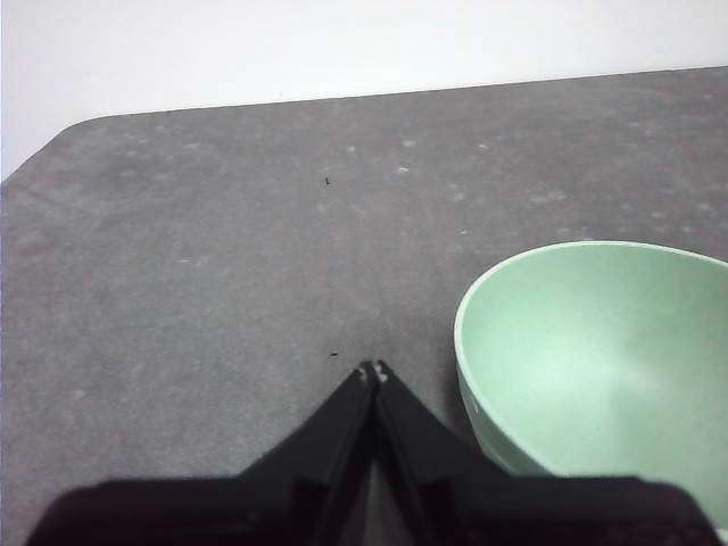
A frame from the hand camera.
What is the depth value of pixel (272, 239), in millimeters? 426 millimeters
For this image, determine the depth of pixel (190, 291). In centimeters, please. 37.0 centimeters
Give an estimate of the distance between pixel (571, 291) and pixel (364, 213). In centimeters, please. 23.1 centimeters
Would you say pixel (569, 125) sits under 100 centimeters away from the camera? yes
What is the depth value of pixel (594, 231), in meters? 0.410 meters
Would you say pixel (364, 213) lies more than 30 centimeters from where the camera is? yes
